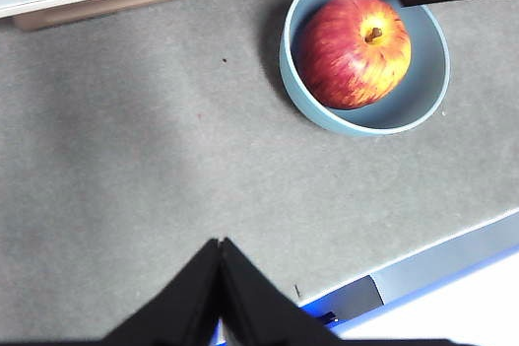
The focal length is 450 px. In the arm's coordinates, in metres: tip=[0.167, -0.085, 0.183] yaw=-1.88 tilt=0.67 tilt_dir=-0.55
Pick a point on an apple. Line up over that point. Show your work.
Apple: at (355, 43)
Spot straight below the gripper: (171, 284)
Offset right in the picture ≈ 0.109 m
Offset up in the picture ≈ 0.148 m
Picture right, in the arm's axes = (cos(yaw), sin(yaw)) = (cos(-1.88), sin(-1.88)) = (-0.304, -0.953)
Picture up, in the arm's axes = (-sin(yaw), cos(yaw)) = (0.953, -0.304)
Move = offset right × picture right + offset up × picture up = 0.109 × (-0.304, -0.953) + 0.148 × (0.953, -0.304) = (0.108, -0.149) m
New position = tip + move = (0.167, -0.085) + (0.108, -0.149) = (0.275, -0.234) m
Length of the move = √(0.108² + (-0.149)²) = 0.184 m
Lined up already (within 0.02 m)? 0.184 ≥ 0.02, so no
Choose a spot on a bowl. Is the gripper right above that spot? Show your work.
Bowl: at (414, 100)
Spot straight below the gripper: (171, 284)
Offset right in the picture ≈ 0.168 m
Offset up in the picture ≈ 0.127 m
Picture right, in the arm's axes = (cos(yaw), sin(yaw)) = (cos(-1.88), sin(-1.88)) = (-0.304, -0.953)
Picture up, in the arm's axes = (-sin(yaw), cos(yaw)) = (0.953, -0.304)
Move = offset right × picture right + offset up × picture up = 0.168 × (-0.304, -0.953) + 0.127 × (0.953, -0.304) = (0.070, -0.199) m
New position = tip + move = (0.167, -0.085) + (0.070, -0.199) = (0.237, -0.284) m
Length of the move = √(0.070² + (-0.199)²) = 0.211 m
Lined up (within 0.02 m)? 0.211 ≥ 0.02, so no
